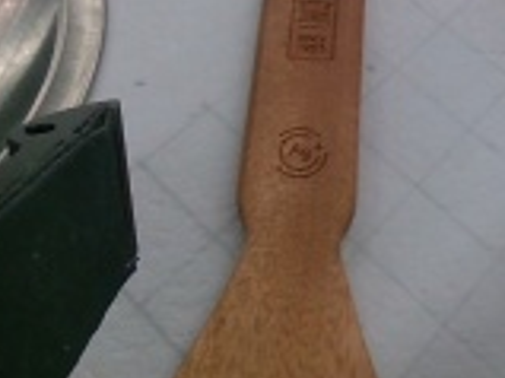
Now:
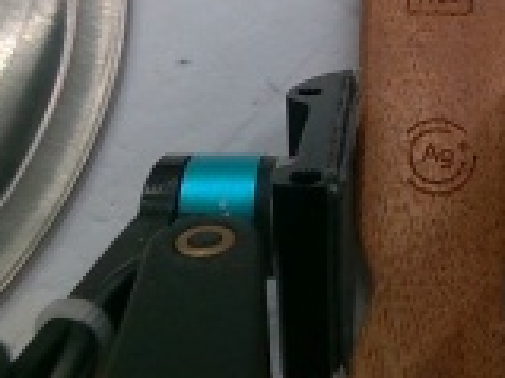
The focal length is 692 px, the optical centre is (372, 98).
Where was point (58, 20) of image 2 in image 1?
[47, 45]
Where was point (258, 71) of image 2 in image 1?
[194, 94]
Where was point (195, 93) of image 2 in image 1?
[146, 105]
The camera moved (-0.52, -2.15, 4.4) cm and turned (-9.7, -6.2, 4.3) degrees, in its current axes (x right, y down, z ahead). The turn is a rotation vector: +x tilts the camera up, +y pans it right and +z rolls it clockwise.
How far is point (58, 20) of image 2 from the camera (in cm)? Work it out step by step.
In image 1: (47, 45)
Lens distortion: small
Corrected for the turn = (47, 45) rotated by (9.7, 6.2, -4.3) degrees = (121, -49)
Disparity in y = -49 - 20 = -69 px
Pixels from centre = -49 - 98 = -147 px
Depth = (focal length * move down - pixels from centre * move ahead) / disparity = (692 * (-2.15) - (-147) * 4.4) / (-69) = (-1487.8 - (-646.8)) / (-69) = -841 / (-69) = 12.2 cm
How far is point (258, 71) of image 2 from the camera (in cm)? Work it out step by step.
In image 1: (194, 94)
Lens distortion: small
Corrected for the turn = (194, 94) rotated by (9.7, 6.2, -4.3) degrees = (266, -12)
Disparity in y = -12 - 71 = -83 px
Pixels from centre = -12 - 98 = -110 px
Depth = (focal length * move down - pixels from centre * move ahead) / disparity = (692 * (-2.15) - (-110) * 4.4) / (-83) = (-1487.8 - (-484)) / (-83) = -1003.8 / (-83) = 12.1 cm
